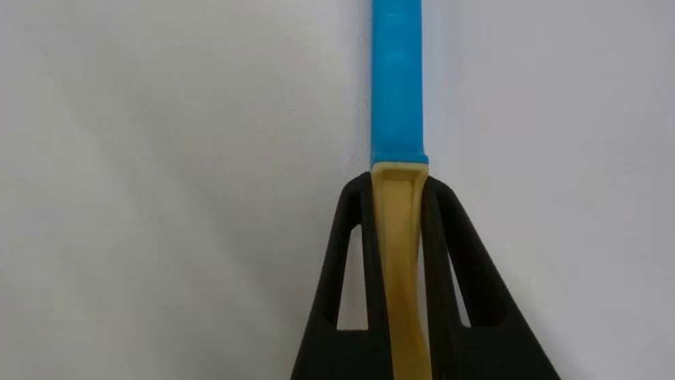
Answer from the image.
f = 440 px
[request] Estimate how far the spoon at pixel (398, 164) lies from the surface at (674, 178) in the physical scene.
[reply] ~9.6 centimeters.
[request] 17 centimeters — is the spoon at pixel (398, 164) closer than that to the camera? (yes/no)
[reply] Yes.
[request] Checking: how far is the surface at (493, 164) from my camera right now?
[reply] ~13.8 centimeters.
